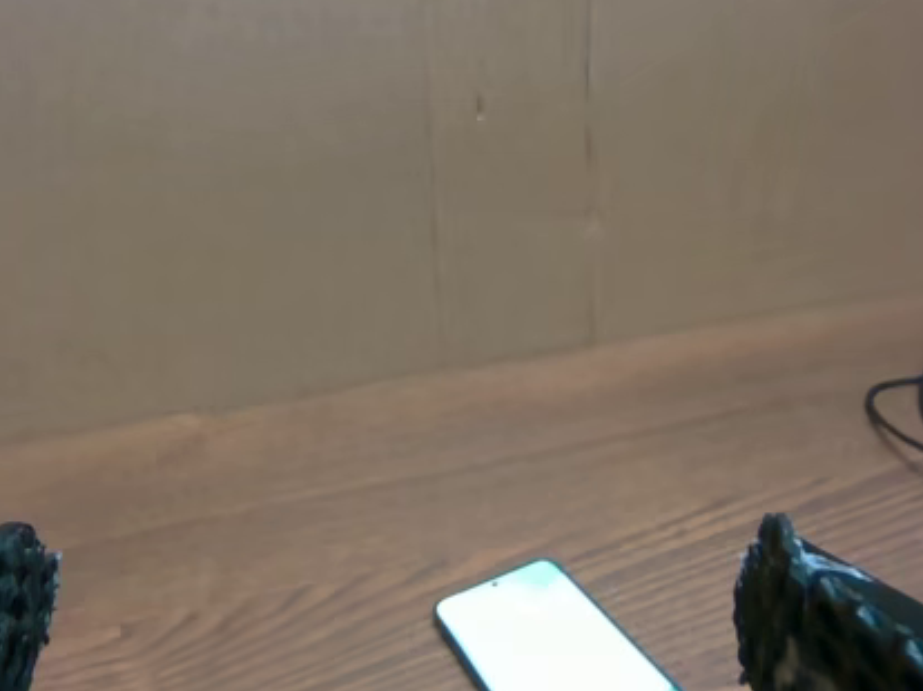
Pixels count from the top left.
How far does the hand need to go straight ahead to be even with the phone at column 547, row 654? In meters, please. 0.165 meters
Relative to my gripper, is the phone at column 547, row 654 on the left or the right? right
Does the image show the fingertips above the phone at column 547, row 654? yes
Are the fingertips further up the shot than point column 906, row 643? yes
